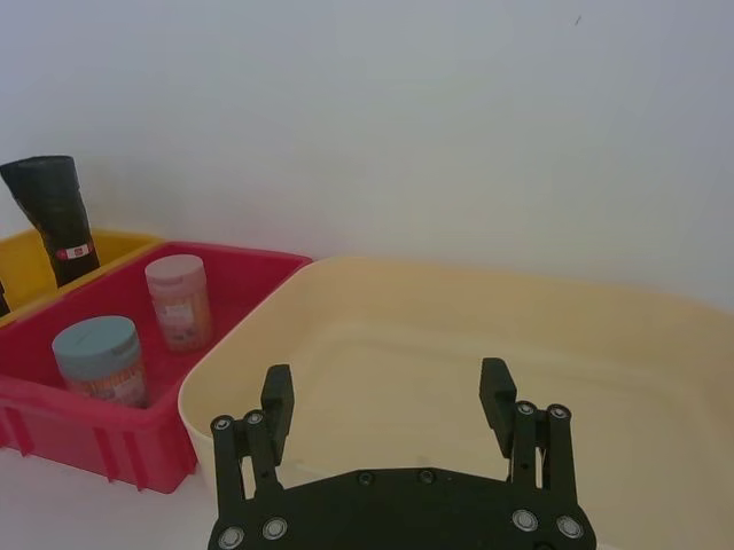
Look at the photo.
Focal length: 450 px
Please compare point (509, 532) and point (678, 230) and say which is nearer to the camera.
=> point (509, 532)
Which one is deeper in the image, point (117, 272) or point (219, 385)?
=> point (117, 272)
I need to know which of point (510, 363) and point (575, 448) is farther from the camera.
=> point (510, 363)
